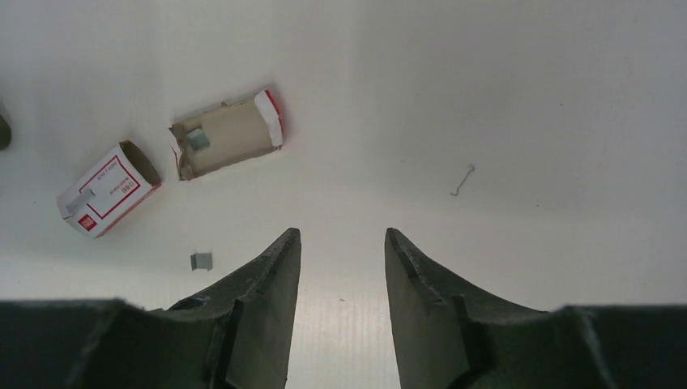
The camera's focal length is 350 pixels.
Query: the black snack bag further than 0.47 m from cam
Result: not found
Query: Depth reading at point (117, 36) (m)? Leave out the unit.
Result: 0.242
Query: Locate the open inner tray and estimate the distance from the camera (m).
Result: (227, 138), 0.226 m
